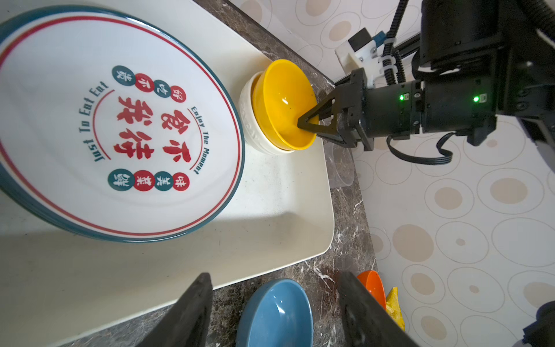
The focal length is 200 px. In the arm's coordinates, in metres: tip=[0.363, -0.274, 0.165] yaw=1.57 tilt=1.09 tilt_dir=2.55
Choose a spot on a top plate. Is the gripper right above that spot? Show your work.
Top plate: pixel (122, 145)
Going straight down, the gripper lands at: (161, 270)
Gap right in the image ≈ -0.056 m
Gap up in the image ≈ 0.100 m
Image right, in the arm's axes = (cos(yaw), sin(yaw)) = (cos(1.57), sin(1.57)) = (0.001, 1.000)
Image up, in the arm's axes = (-sin(yaw), cos(yaw)) = (-1.000, 0.001)
Move = gap right * image right + gap up * image up = -0.056 * (0.001, 1.000) + 0.100 * (-1.000, 0.001) = (-0.100, -0.056) m
Goal = tip + move = (0.363, -0.274) + (-0.100, -0.056) = (0.263, -0.330) m
Distance to move = sqrt((-0.100)^2 + (-0.056)^2) = 0.115 m
Lined up (within 0.02 m)? 0.115 >= 0.02, so no
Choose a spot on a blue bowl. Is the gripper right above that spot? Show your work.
Blue bowl: pixel (276, 318)
Going straight down, the gripper lands at: (161, 270)
Gap right in the image ≈ 0.163 m
Gap up in the image ≈ -0.067 m
Image right, in the arm's axes = (cos(yaw), sin(yaw)) = (cos(1.57), sin(1.57)) = (0.001, 1.000)
Image up, in the arm's axes = (-sin(yaw), cos(yaw)) = (-1.000, 0.001)
Move = gap right * image right + gap up * image up = 0.163 * (0.001, 1.000) + (-0.067) * (-1.000, 0.001) = (0.067, 0.163) m
Goal = tip + move = (0.363, -0.274) + (0.067, 0.163) = (0.430, -0.111) m
Distance to move = sqrt(0.067^2 + 0.163^2) = 0.176 m
Lined up (within 0.02 m)? 0.176 >= 0.02, so no
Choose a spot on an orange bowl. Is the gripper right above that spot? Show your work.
Orange bowl: pixel (368, 277)
Going straight down, the gripper lands at: (161, 270)
Gap right in the image ≈ 0.410 m
Gap up in the image ≈ -0.036 m
Image right, in the arm's axes = (cos(yaw), sin(yaw)) = (cos(1.57), sin(1.57)) = (0.001, 1.000)
Image up, in the arm's axes = (-sin(yaw), cos(yaw)) = (-1.000, 0.001)
Move = gap right * image right + gap up * image up = 0.410 * (0.001, 1.000) + (-0.036) * (-1.000, 0.001) = (0.036, 0.410) m
Goal = tip + move = (0.363, -0.274) + (0.036, 0.410) = (0.399, 0.136) m
Distance to move = sqrt(0.036^2 + 0.410^2) = 0.412 m
Lined up (within 0.02 m)? 0.412 >= 0.02, so no
